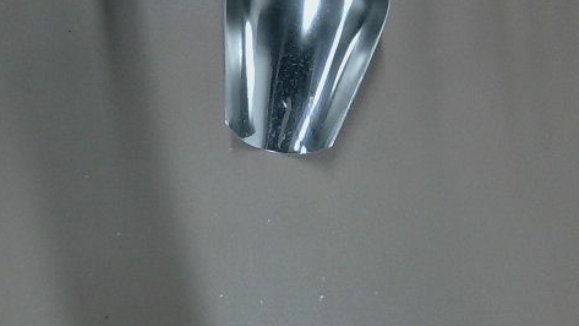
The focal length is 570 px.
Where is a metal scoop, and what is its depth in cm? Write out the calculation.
Pixel: (305, 50)
Opposite edges: (225, 0), (388, 8)
Size in pixels = √((388 − 225)² + (8 − 0)²) = 163 px
Actual size ≈ 9.6 cm
Distance = focal length × actual size ÷ size in pixels = 570 × 9.6 ÷ 163 = 33.6 cm
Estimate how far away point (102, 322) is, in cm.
38.2
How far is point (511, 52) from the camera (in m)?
0.369
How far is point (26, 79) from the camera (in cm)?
37.2
